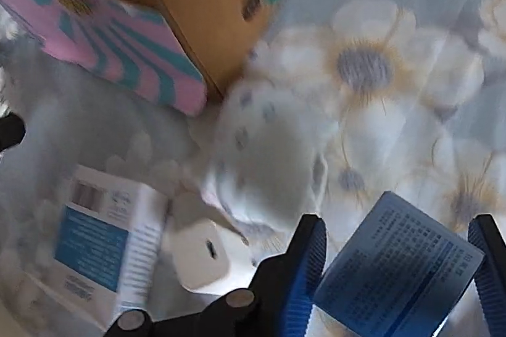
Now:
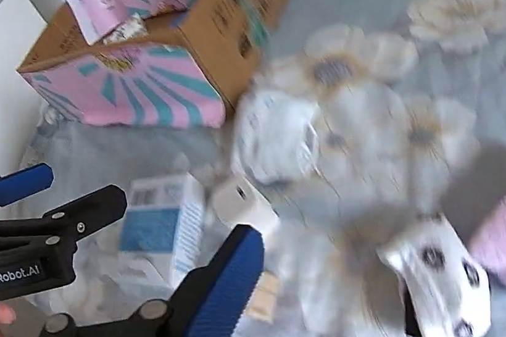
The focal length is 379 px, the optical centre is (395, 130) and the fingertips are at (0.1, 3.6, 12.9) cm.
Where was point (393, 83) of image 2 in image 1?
[444, 112]
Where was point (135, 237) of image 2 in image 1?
[74, 250]
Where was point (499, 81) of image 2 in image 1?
out of view
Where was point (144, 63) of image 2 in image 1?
[105, 14]
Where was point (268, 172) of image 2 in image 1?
[252, 215]
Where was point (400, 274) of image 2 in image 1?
out of view
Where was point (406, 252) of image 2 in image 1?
out of view
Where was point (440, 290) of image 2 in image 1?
out of view
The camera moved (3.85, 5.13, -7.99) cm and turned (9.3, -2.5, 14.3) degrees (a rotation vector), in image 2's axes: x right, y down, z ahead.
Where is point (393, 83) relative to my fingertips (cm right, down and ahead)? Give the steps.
In image 1: (444, 112)
Lens distortion: small
Without the rotation = (444, 112) rotated by (-9.3, 2.5, -14.3) degrees = (463, 159)
Shift in y = 159 - 83 = 76 px
Pixels from centre = 159 - 130 = 29 px
Depth = (focal length * move down - pixels from centre * move ahead) / shift = (379 * 5.13 - 29 * (-7.99)) / 76 = (1944.27 - (-231.71)) / 76 = 2175.98 / 76 = 28.6 cm
Right of the camera = (x - centre x) * depth / focal length = (393 - 395) * 28.6 / 379 = -0.2 cm
Down from the camera = (y - centre y) * depth / focal length = (83 - 130) * 28.6 / 379 = -3.5 cm
Offset = (right, down, depth) - fingertips = (-0.2, -3.5, 28.6) - (0.1, 3.6, 12.9) = (-0.3, -7.1, 15.7) cm
Would closing now pinch that exact spot? no
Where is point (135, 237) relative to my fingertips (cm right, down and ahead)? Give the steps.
In image 1: (74, 250)
Lens distortion: too large to triangulate
Estimated depth ≈ 21.1 cm
Right of the camera ≈ -18.2 cm
Down from the camera ≈ 7.5 cm
Offset = (right, down, depth) - fingertips = (-18.2, 7.5, 21.1) - (0.1, 3.6, 12.9) = (-18.3, 3.9, 8.2) cm
Would closing now pinch that exact spot? no
